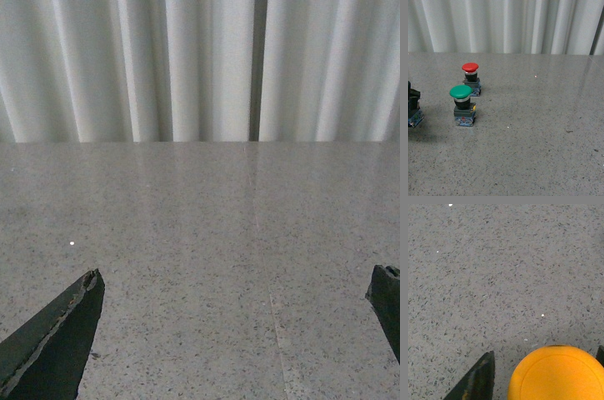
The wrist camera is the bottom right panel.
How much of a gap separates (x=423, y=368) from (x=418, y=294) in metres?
0.072

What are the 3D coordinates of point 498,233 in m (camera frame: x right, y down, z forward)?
(-0.007, -0.074, 0.241)

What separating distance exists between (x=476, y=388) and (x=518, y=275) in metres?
0.146

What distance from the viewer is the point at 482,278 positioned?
21.0 cm

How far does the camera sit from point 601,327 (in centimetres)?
16.8

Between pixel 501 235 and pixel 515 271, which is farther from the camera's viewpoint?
pixel 501 235

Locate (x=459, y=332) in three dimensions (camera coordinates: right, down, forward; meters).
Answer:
(-0.038, 0.025, 0.182)

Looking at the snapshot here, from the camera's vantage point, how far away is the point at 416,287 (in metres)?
0.215

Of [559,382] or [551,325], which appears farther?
[551,325]

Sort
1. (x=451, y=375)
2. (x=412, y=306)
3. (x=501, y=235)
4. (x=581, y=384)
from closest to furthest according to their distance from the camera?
(x=581, y=384) → (x=451, y=375) → (x=412, y=306) → (x=501, y=235)

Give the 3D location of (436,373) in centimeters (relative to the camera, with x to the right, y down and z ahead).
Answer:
(-5.2, 5.4, 16.7)

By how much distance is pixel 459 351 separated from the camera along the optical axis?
174 mm

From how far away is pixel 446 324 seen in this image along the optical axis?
0.619ft

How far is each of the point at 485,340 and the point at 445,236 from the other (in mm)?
135

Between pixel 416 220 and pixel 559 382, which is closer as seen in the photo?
pixel 559 382

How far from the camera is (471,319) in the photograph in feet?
0.617

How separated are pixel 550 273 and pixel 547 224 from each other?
0.069 meters

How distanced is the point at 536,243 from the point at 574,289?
0.067m

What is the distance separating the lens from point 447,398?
7.0 centimetres

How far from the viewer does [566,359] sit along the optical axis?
0.079 m

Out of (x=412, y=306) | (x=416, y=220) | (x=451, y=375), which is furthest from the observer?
(x=416, y=220)

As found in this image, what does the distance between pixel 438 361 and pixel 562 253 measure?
0.484 ft

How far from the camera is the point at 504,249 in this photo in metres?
0.227
